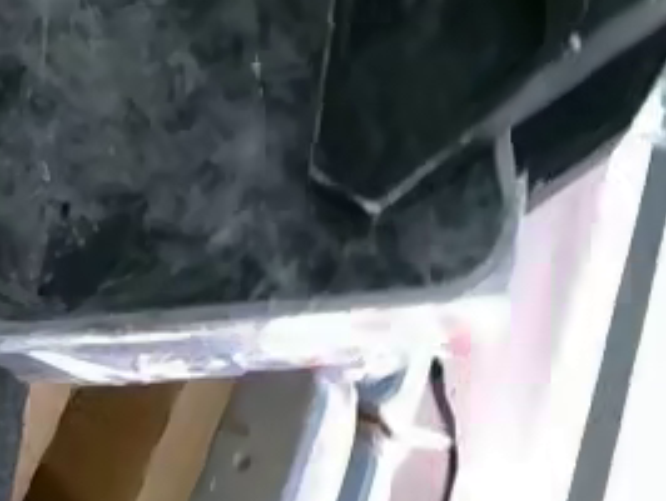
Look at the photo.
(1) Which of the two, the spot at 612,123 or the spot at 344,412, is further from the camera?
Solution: The spot at 344,412.
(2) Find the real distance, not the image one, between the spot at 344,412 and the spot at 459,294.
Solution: 11.7 cm.
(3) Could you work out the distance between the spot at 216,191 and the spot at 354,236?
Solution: 1.1 cm.
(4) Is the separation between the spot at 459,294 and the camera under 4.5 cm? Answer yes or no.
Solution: No.
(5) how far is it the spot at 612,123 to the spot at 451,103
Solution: 2.8 cm.
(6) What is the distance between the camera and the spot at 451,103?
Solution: 6.9 cm.
